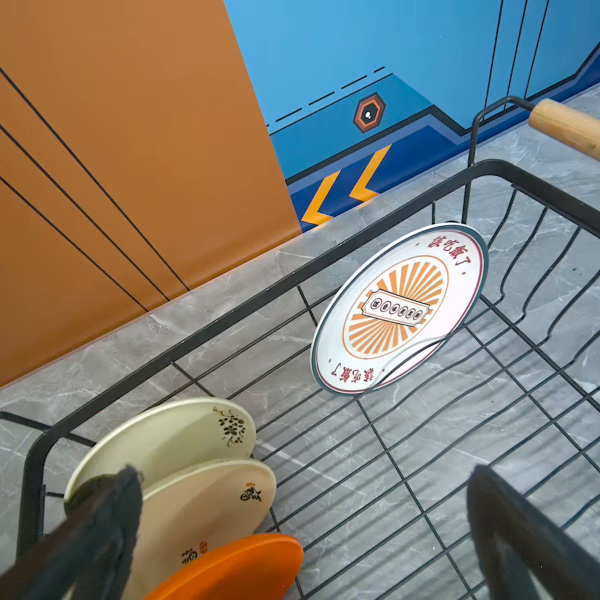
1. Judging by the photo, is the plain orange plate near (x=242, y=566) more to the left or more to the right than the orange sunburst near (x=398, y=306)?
left
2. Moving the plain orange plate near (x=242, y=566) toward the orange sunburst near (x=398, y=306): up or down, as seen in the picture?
up
